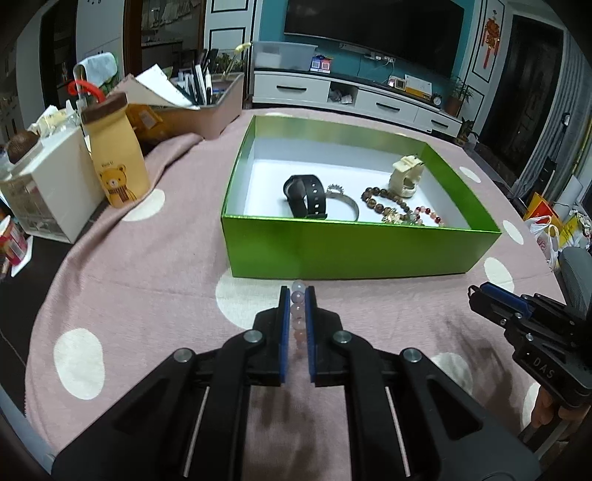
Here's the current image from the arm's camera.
the spot at (241, 146) depth:
205 mm
the spot at (454, 164) camera range:
462 mm
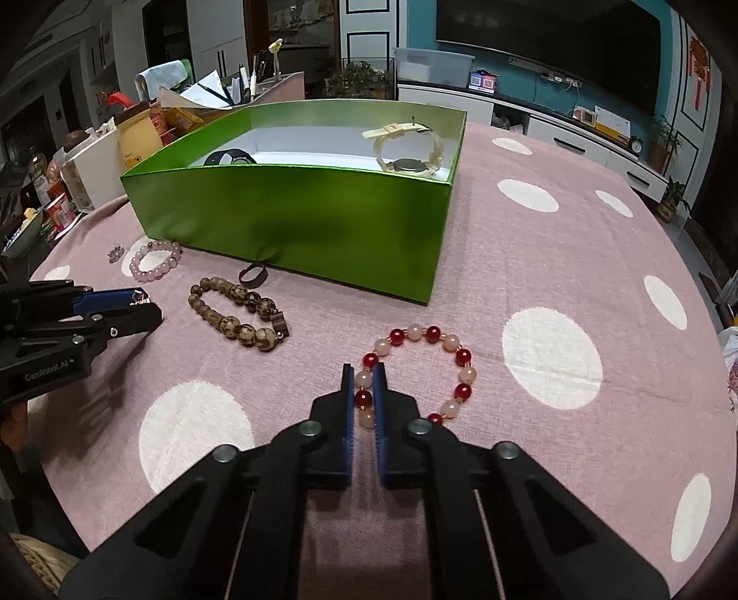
the spot at (348, 223) depth:
134 mm
the spot at (438, 207) camera range:
112 mm
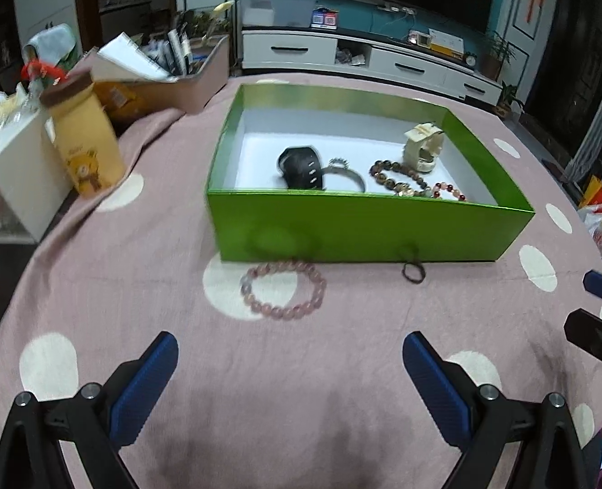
the spot at (378, 454) depth:
134 mm
the spot at (155, 382) camera range:
81 mm
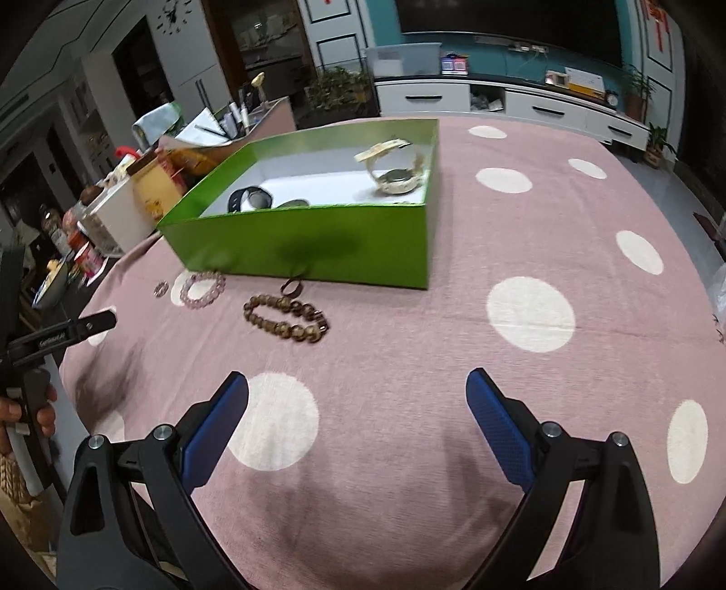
the spot at (221, 505) depth:
125 mm
the spot at (439, 298) camera range:
201 mm
